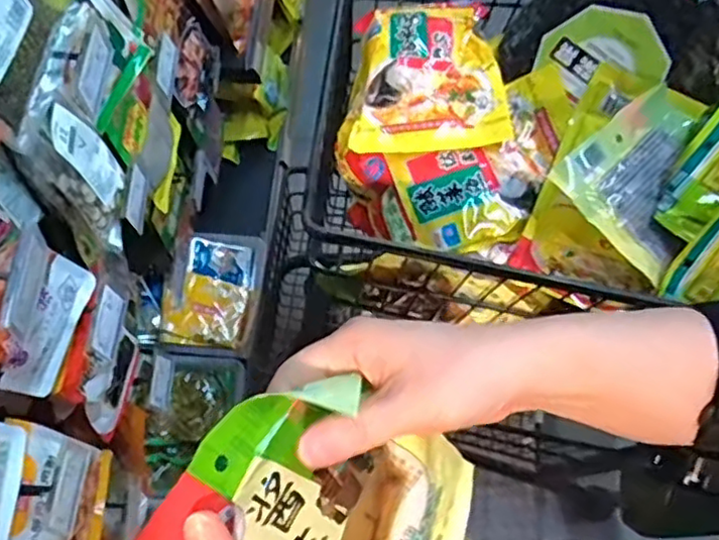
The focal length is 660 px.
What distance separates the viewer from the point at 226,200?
1506 millimetres

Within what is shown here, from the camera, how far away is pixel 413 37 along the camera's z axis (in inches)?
28.67

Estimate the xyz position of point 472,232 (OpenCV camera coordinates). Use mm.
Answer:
(108, -36, 660)

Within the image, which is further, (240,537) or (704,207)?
(704,207)

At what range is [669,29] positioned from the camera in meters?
0.653

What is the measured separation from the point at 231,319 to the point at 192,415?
202 mm

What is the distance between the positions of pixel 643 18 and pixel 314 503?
0.571m

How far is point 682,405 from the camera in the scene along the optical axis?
1.079 feet

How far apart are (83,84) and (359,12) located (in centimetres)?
38.0

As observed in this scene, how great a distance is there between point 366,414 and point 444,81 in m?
0.509

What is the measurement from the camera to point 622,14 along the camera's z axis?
2.165 feet

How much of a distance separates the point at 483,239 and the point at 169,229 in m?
0.614

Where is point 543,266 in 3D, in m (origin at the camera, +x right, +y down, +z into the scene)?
(0.171, -0.002, 0.640)

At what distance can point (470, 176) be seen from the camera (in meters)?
0.673

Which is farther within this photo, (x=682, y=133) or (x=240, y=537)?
(x=682, y=133)

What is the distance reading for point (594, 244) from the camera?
624mm

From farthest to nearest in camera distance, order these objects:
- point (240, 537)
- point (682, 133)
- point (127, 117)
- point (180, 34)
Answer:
point (180, 34)
point (127, 117)
point (682, 133)
point (240, 537)

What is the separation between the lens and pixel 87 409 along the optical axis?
732mm

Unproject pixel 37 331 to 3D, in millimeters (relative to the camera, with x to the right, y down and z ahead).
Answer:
(-292, 56, 570)

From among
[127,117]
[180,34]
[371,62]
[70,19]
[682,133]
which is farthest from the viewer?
[180,34]

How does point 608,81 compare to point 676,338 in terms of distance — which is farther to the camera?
point 608,81

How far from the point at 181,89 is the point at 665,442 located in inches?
35.07

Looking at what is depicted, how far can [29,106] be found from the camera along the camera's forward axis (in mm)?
516
